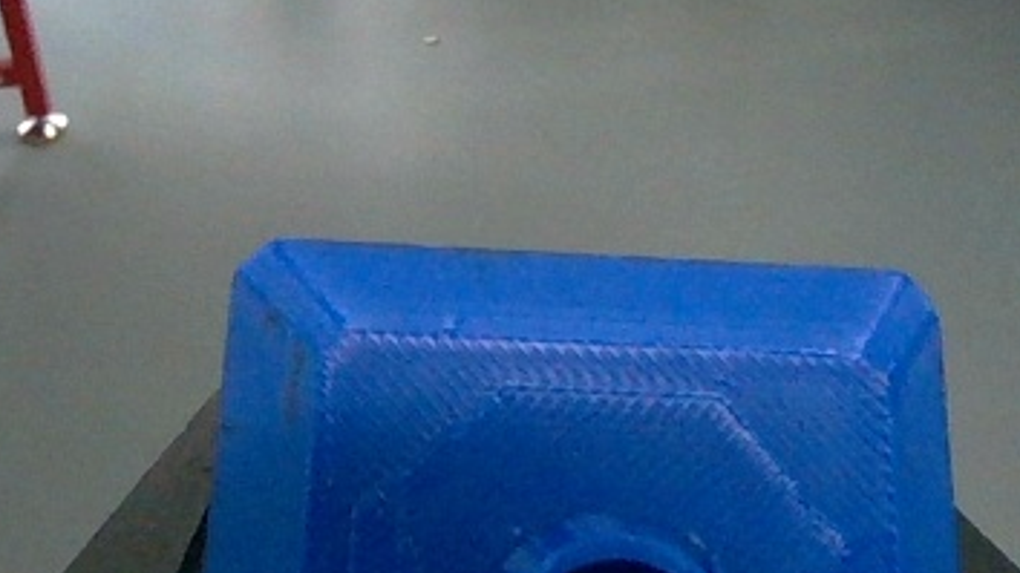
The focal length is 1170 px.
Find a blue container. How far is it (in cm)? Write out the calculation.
Location: (577, 528)
Edge pixels: (211, 521), (952, 521)
Size in the image = 952 − 211 = 741 px
Physical size ≈ 4.4 cm
Distance from the camera = focal length × physical size ÷ size in the image = 1170 × 4.4 ÷ 741 = 6.9 cm
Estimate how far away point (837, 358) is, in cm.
6.6
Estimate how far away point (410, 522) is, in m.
0.063
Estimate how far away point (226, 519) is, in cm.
7.0
